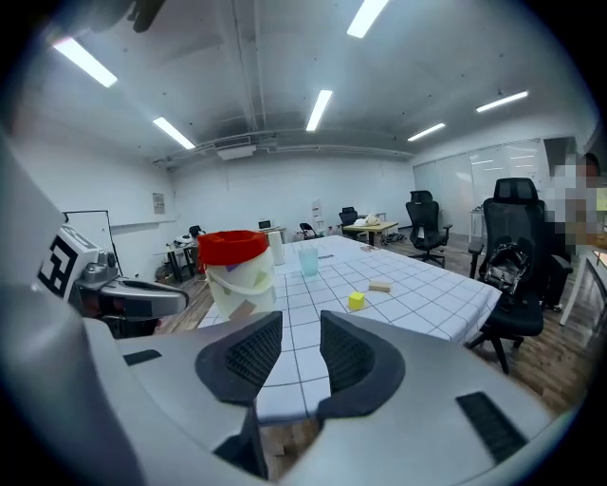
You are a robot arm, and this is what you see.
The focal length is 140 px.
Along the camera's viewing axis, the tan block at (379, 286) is 0.38 m out.
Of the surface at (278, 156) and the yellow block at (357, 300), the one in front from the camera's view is the yellow block at (357, 300).
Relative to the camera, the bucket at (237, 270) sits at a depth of 0.30 m.
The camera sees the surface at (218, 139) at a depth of 2.61 m.
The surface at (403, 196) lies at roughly 4.40 m from the camera.
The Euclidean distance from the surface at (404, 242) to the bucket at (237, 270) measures 4.04 m.
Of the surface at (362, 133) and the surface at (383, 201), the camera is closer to the surface at (362, 133).
